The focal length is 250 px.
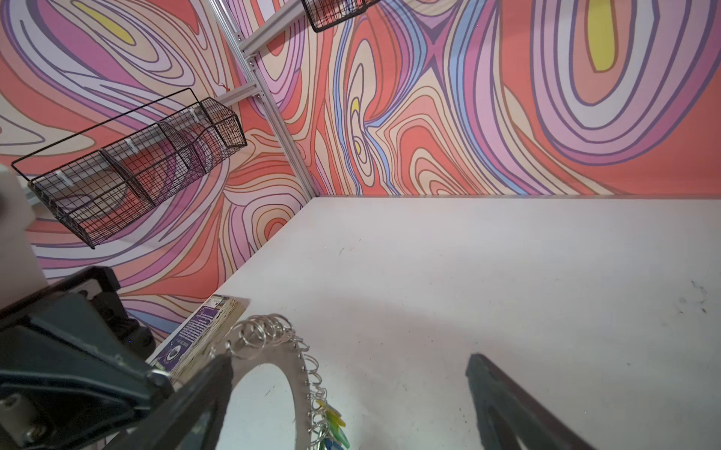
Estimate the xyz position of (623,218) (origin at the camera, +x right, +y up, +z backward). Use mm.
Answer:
(409, 9, -374)

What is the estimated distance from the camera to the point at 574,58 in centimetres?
38.1

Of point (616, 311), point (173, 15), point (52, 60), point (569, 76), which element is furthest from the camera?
point (173, 15)

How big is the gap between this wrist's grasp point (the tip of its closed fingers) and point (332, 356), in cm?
32.3

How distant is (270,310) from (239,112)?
54.0 cm

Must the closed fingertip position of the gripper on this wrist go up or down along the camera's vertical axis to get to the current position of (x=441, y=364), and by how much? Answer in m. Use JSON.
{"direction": "down", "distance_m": 0.113}

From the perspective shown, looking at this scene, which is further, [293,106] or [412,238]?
[293,106]

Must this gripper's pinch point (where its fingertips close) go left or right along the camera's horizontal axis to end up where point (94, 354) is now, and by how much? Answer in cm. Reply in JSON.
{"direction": "left", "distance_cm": 12.1}

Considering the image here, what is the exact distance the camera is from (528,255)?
0.39 metres

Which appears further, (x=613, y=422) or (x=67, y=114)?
(x=67, y=114)

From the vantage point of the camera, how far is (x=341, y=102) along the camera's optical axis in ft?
2.16

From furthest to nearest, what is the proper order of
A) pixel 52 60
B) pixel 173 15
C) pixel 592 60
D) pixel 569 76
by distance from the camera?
pixel 173 15 → pixel 52 60 → pixel 569 76 → pixel 592 60

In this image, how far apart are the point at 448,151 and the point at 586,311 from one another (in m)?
0.38

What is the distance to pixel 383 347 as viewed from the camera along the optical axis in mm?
364

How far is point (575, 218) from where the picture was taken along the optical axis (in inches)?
16.03

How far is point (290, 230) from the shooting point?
2.590 feet

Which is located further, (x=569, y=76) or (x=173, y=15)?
(x=173, y=15)

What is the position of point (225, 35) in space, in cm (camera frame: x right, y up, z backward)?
(-33.9, 48.9, -69.7)

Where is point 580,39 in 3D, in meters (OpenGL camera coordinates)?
(0.339, 0.251, -0.367)

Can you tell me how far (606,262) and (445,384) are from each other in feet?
0.87

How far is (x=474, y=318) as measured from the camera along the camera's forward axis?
13.63 inches

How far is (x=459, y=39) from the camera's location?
453mm

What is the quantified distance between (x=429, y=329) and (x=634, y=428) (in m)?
0.19

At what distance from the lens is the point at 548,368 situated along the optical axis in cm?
27.2

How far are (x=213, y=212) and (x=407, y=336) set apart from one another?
1.983ft

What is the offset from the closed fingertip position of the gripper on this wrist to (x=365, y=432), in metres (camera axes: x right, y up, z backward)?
(0.020, -0.174, -0.196)

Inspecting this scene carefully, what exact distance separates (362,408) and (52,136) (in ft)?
2.32
